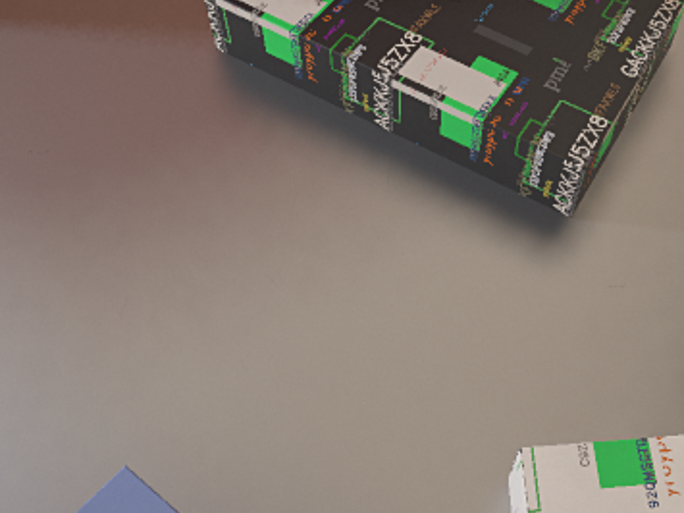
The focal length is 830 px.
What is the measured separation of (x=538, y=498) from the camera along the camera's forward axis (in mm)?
413

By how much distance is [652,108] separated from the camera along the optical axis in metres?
0.609

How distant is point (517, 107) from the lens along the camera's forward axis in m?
0.541

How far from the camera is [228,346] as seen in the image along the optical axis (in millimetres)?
528

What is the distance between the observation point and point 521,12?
590 mm

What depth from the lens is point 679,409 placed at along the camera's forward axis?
18.98 inches

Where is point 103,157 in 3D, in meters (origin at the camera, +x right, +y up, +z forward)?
(-0.155, 0.068, 0.609)

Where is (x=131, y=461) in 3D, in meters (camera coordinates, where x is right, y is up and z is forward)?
(-0.107, -0.109, 0.496)

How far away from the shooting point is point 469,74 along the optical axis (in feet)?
1.834

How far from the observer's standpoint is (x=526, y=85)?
1.808 ft

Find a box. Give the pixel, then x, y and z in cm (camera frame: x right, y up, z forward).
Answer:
[451, 29], at (7.8, 16.1, 58.3)
